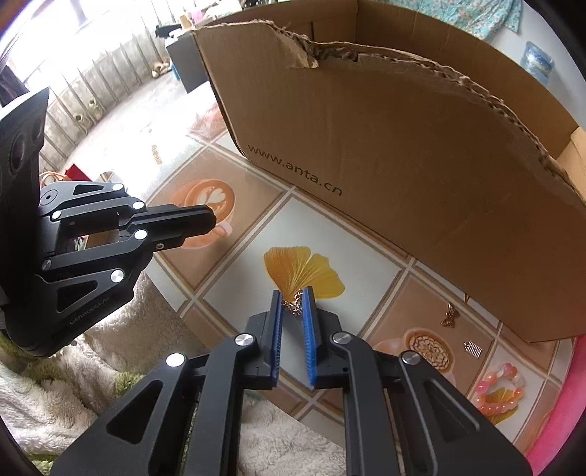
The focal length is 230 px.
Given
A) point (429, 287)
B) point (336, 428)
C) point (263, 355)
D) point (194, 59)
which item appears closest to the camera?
point (263, 355)

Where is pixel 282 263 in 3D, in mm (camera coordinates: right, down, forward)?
(-5, 13, 140)

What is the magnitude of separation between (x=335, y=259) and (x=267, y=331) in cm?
6.8

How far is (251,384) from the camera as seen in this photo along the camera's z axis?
0.07 m

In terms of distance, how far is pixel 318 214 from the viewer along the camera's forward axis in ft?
0.49

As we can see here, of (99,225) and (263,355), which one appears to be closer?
(263,355)

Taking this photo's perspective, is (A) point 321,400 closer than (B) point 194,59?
Yes

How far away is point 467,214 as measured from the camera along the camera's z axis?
0.07m

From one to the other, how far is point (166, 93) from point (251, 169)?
1.73m

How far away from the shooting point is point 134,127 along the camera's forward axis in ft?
3.61

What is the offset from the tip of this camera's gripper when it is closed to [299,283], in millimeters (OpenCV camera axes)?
(4, -12, 5)

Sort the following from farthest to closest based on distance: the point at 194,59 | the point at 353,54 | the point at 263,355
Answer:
1. the point at 194,59
2. the point at 263,355
3. the point at 353,54

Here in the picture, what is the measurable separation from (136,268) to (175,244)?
0.094ft

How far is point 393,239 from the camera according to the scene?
0.13m

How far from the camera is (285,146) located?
0.12 m

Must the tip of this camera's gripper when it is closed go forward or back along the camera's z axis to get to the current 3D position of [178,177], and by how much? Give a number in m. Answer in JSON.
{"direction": "forward", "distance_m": 0.047}

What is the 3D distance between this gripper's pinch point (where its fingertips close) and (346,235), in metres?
0.06

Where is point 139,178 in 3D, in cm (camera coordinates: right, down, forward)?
(-15.3, -6.4, 18.3)

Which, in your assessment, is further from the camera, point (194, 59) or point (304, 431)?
point (194, 59)

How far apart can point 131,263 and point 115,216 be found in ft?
0.13

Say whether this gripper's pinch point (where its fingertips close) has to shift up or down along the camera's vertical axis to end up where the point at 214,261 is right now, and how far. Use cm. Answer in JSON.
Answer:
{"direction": "up", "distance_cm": 2.4}

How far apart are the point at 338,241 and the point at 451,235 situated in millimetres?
71

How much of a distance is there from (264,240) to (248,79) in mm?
98

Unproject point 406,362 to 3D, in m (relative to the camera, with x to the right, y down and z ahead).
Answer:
(0.040, 0.042, 0.062)

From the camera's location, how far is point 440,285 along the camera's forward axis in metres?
0.12

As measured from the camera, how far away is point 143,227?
108 mm

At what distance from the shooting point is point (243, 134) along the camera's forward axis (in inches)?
5.57
